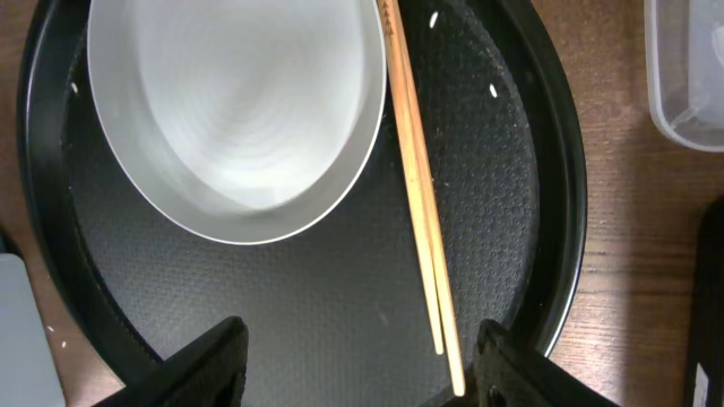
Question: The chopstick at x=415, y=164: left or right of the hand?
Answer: right

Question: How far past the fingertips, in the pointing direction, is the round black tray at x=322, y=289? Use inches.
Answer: 4.4

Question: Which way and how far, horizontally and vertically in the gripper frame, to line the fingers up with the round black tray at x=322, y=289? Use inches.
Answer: 0.9 to the left / 2.8 down

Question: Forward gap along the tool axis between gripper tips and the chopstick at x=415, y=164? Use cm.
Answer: 10.1

